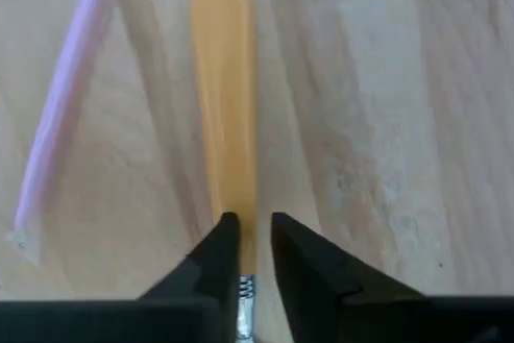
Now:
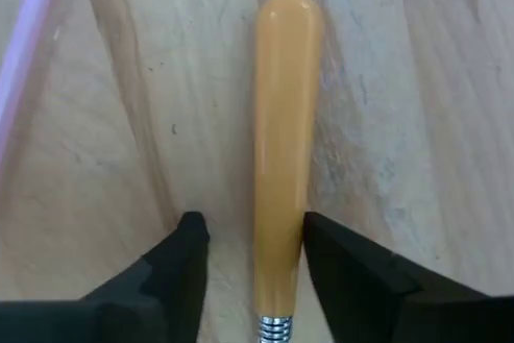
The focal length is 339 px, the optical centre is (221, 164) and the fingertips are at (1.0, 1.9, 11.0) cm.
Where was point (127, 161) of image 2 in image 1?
[153, 162]
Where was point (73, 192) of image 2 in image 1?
[108, 187]
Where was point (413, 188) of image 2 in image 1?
[418, 199]
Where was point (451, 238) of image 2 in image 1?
[458, 248]
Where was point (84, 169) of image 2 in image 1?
[117, 169]
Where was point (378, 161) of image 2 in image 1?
[386, 171]
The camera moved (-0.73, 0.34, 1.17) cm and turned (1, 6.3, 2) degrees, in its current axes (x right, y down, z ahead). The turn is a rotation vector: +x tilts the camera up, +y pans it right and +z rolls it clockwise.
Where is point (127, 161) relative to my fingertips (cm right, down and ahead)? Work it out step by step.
In image 1: (153, 162)
Lens distortion: small
Without the rotation = (153, 162) rotated by (-1, -6.3, -2) degrees = (113, 171)
Disparity in x = 113 − 127 = -14 px
Pixels from centre = 113 − 221 = -108 px
Depth = (focal length × move right − pixels from centre × move ahead) / disparity = (339 × (-0.73) − (-108) × 1.17) / (-14) = (-247.47 − (-126.36)) / (-14) = -121.11 / (-14) = 8.7 cm
Right of the camera = (x − centre x) × depth / focal length = (127 − 221) × 8.7 / 339 = -2.4 cm
Down from the camera = (y − centre y) × depth / focal length = (161 − 164) × 8.7 / 339 = -0.1 cm
From the fingertips = (right, down, depth) − fingertips = (-2.4, -0.1, 8.7) − (1.0, 1.9, 11.0) = (-3.4, -2.0, -2.3) cm
If I closed now, would that point be between the fingertips? no
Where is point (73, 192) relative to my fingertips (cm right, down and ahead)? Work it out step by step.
In image 1: (108, 187)
Lens distortion: small
Without the rotation = (108, 187) rotated by (-1, -6.3, -2) degrees = (66, 199)
Disparity in x = 66 − 73 = -7 px, too small to triangulate
Estimated depth ≈ 9.0 cm
Right of the camera = (x − centre x) × depth / focal length = (73 − 221) × 9.0 / 339 = -3.9 cm
Down from the camera = (y − centre y) × depth / focal length = (192 − 164) × 9.0 / 339 = 0.7 cm
From the fingertips = (right, down, depth) − fingertips = (-3.9, 0.7, 9.0) − (1.0, 1.9, 11.0) = (-4.9, -1.2, -2.0) cm
If I closed now, would that point be between the fingertips? maybe
